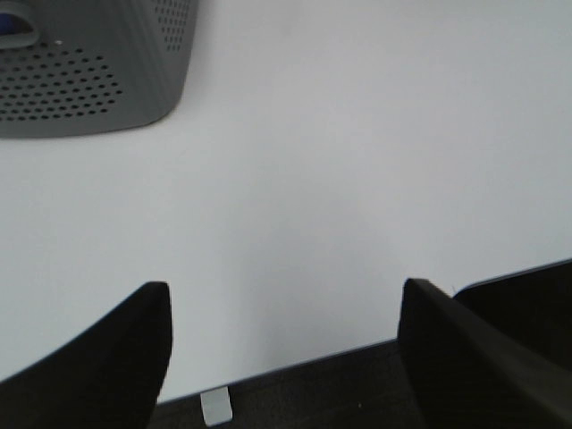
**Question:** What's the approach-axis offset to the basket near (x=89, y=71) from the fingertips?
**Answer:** 26 centimeters.

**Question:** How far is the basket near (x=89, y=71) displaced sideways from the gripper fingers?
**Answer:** 15 centimeters to the left.

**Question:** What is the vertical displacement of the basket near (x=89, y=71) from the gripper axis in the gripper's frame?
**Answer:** 4 centimeters up.

